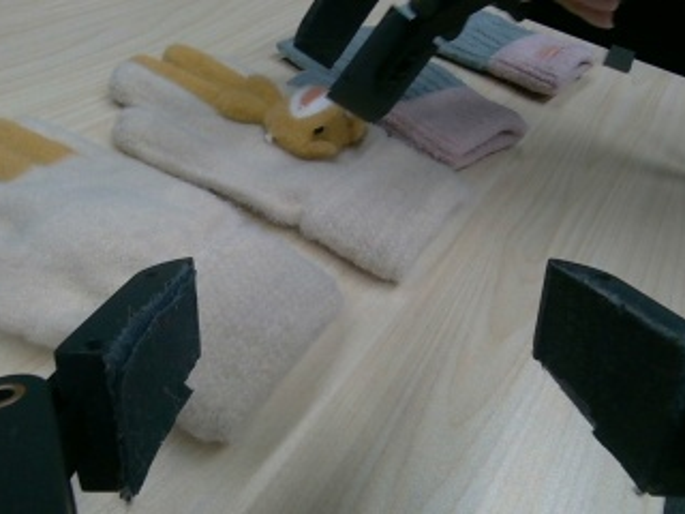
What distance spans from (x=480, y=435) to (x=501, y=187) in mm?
142

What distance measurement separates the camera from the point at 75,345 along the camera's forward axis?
6.2 cm

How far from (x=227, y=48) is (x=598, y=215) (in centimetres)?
25.1

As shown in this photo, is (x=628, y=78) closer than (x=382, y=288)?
No

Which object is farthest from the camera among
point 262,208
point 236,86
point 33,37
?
point 33,37

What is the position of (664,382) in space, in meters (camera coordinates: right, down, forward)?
(0.047, 0.018, 0.069)

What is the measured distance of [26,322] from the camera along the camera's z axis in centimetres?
14.8

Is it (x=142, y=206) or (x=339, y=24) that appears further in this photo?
(x=339, y=24)

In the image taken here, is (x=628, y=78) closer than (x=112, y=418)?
No

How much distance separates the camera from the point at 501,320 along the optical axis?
0.632 feet

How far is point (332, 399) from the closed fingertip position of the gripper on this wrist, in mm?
61

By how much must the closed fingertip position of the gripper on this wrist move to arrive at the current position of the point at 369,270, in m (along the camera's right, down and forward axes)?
(0.005, -0.002, 0.083)

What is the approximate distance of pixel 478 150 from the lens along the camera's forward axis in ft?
0.814

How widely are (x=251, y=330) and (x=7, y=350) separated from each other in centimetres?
8.4

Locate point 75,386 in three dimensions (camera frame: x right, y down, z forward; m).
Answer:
(-0.036, 0.018, 0.062)

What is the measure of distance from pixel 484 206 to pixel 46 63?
26.5cm

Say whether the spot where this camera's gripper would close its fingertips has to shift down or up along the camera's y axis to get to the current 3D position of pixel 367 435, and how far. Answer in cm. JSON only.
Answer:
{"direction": "down", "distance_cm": 5.1}

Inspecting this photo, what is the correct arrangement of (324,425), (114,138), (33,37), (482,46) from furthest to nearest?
(482,46) > (33,37) > (114,138) > (324,425)

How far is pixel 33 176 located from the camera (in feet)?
0.609

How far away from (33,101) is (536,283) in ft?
0.887

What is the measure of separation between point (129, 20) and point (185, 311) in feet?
1.032

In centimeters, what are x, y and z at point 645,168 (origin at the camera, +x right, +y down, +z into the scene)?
(18.5, -5.4, 28.9)

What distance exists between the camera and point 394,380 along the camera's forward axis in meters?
0.167

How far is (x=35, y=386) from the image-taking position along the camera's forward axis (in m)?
0.061

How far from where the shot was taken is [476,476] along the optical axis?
0.487ft

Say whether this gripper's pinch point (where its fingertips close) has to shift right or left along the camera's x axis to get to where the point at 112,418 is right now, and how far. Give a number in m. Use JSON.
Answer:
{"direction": "left", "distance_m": 0.037}

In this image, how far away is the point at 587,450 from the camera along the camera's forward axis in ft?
0.526
